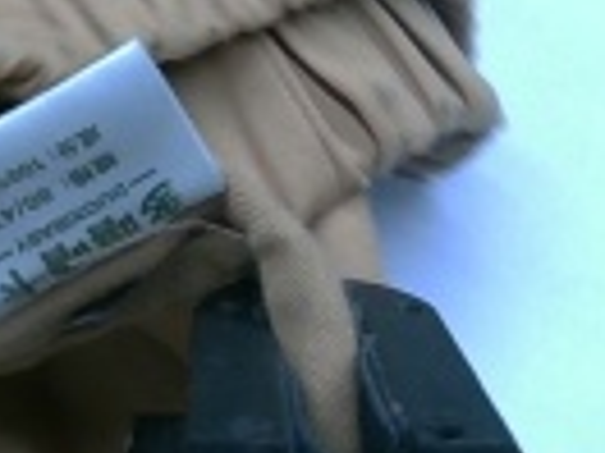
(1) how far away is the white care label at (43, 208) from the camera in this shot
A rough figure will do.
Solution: 10 centimeters.
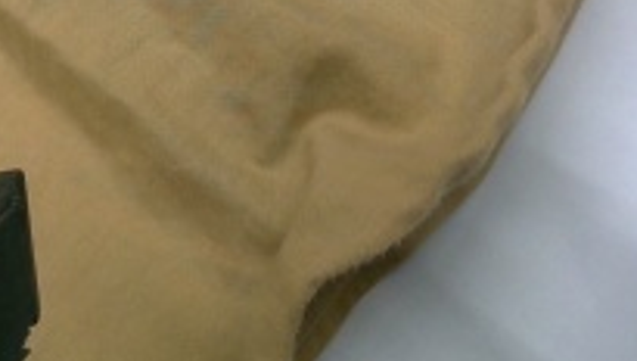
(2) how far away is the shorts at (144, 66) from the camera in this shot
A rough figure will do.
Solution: 14 centimeters.
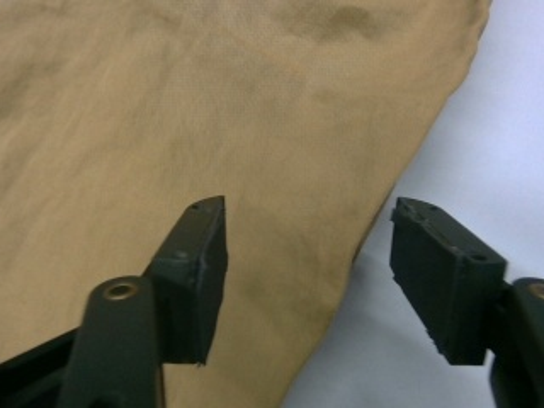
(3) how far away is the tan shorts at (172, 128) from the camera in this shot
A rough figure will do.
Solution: 14 centimeters.
